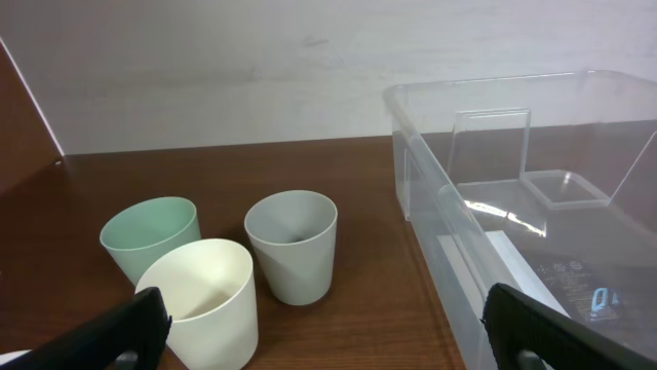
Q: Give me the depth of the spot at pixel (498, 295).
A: 0.089 m
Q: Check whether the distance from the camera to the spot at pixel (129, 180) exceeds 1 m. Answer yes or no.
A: no
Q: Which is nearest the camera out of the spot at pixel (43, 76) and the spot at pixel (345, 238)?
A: the spot at pixel (345, 238)
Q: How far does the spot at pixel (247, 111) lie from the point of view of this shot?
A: 0.609 m
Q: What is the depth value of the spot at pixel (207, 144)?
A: 0.639 m
